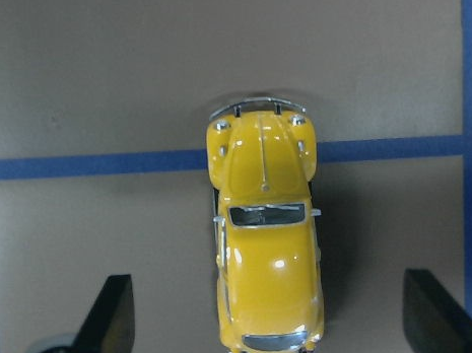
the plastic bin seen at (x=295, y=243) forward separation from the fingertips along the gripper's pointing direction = plastic bin not found
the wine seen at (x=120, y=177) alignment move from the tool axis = no wine visible
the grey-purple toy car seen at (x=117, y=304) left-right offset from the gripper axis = not in this picture
pixel of the yellow beetle car = (x=266, y=251)
